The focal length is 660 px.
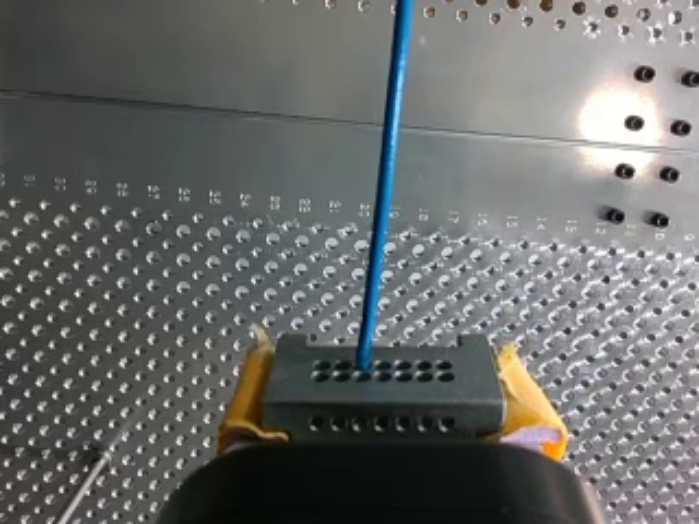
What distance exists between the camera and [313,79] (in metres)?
0.417

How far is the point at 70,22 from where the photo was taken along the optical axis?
41.2cm

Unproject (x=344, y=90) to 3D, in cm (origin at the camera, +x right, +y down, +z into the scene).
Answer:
(-0.3, -10.8, 41.8)

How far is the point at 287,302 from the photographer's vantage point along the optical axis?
0.460 m

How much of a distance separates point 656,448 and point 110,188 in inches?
17.06

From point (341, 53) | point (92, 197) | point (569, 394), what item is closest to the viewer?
point (341, 53)

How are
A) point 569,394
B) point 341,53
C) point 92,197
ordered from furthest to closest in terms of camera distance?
point 569,394 > point 92,197 > point 341,53

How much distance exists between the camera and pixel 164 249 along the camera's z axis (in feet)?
1.479

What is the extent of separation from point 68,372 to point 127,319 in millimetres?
62

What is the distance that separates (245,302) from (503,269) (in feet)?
0.591

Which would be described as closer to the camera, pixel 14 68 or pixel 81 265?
pixel 14 68

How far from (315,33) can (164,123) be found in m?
0.111

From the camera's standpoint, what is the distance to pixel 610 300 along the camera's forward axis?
0.453m

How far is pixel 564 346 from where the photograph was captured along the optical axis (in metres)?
0.464

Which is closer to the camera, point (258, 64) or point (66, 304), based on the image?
point (258, 64)

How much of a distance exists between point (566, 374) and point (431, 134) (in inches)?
7.86

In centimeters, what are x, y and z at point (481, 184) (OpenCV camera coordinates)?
(8.7, -5.1, 43.3)

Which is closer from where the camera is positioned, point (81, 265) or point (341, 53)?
point (341, 53)

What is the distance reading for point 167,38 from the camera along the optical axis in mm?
413

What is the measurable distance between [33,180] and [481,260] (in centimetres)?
30.1

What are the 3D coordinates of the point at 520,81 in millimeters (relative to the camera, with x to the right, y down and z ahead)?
(108, -113, 414)

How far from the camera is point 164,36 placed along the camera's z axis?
16.24 inches

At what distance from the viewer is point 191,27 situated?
1.346 ft
